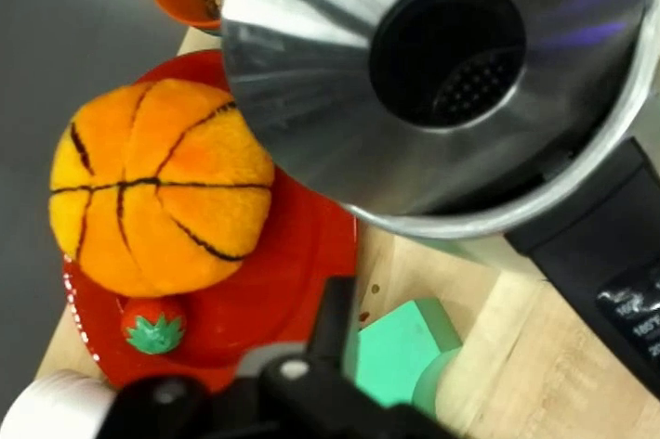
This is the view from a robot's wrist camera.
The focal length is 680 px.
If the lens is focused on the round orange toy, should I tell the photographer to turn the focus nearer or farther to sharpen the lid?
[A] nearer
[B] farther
[A]
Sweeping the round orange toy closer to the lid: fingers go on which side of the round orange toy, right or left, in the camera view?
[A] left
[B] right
[A]
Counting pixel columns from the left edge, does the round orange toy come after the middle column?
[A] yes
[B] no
[B]
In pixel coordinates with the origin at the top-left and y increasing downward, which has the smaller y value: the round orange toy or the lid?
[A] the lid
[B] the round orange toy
[A]
